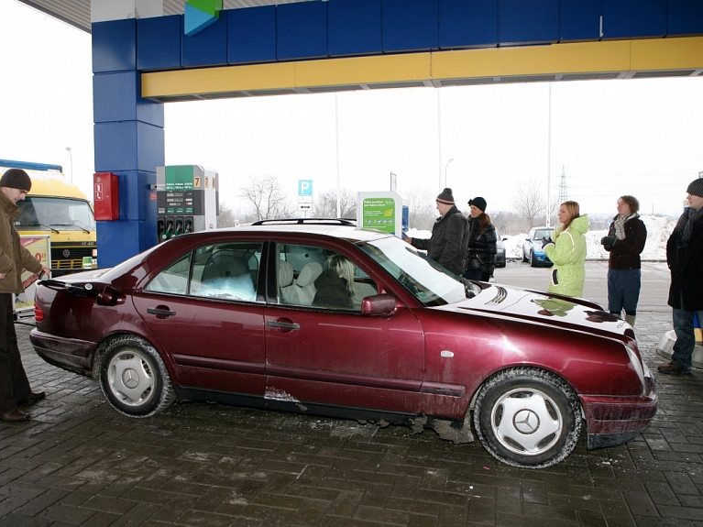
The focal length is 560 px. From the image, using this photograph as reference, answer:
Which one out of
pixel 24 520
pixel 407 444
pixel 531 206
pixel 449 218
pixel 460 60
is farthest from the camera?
pixel 531 206

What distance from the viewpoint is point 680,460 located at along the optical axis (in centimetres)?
373

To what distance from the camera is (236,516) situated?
3044mm

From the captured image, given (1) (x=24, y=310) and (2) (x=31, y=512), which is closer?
(2) (x=31, y=512)

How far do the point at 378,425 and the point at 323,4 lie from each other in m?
6.99

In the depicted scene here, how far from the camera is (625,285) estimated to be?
6.68m

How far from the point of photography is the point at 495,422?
11.9ft

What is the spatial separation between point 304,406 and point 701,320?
166 inches

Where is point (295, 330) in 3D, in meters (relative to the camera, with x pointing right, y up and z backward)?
(-0.40, -0.48, -3.99)

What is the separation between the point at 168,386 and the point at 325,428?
1.28 metres

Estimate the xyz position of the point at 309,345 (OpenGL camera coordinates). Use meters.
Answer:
(-0.30, -0.58, -3.95)

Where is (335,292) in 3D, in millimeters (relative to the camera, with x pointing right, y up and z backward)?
(-120, -213, -4062)

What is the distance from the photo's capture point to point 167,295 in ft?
14.6

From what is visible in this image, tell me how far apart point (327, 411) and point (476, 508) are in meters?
1.26

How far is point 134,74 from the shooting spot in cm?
948

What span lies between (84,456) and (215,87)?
700 cm

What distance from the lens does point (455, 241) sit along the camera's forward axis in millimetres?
6423

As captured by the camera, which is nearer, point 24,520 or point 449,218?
point 24,520

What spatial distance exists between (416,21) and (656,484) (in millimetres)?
7148

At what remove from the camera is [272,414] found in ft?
15.4

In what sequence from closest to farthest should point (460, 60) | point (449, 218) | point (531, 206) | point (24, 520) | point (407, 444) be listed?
point (24, 520) < point (407, 444) < point (449, 218) < point (460, 60) < point (531, 206)

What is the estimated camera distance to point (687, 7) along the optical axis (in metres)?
7.66

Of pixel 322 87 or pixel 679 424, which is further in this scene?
pixel 322 87
